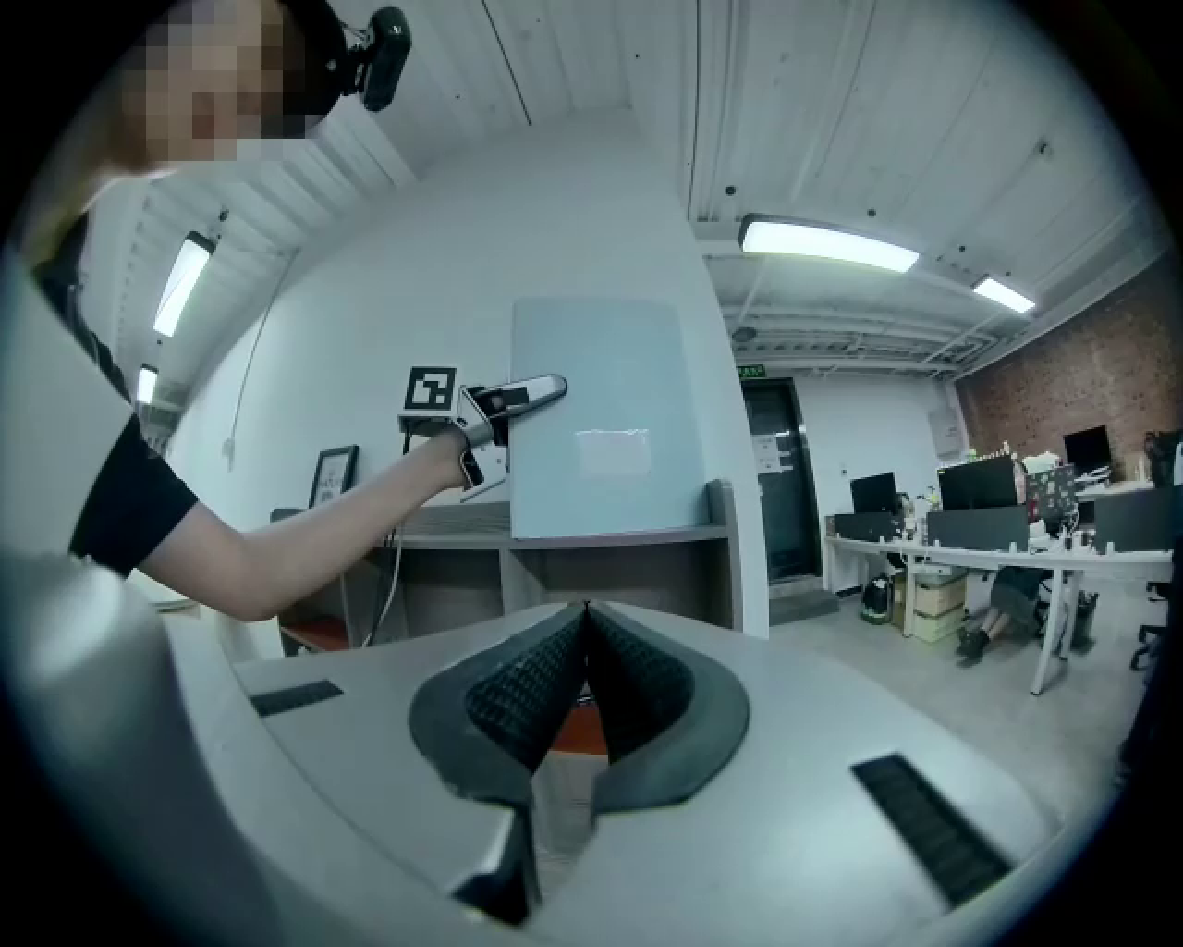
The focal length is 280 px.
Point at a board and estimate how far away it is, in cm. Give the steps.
Position in the image: (601, 417)
Opposite edges: (522, 417), (692, 417)
Size in pixels = 692 - 522 = 170 px
Real size ~ 21.6 cm
Depth = focal length * real size / size in pixels = 280 * 21.6 / 170 = 35.6 cm
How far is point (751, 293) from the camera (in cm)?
165.5
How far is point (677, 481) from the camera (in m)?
0.337
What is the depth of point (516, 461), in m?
0.317
